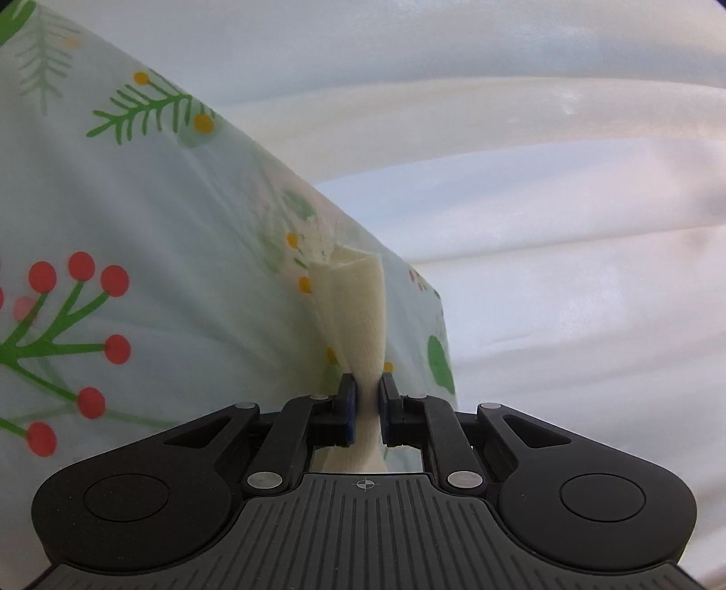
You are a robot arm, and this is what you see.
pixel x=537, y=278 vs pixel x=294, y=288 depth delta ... 163 mm
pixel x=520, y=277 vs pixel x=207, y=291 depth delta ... 229 mm
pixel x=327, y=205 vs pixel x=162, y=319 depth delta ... 158 mm
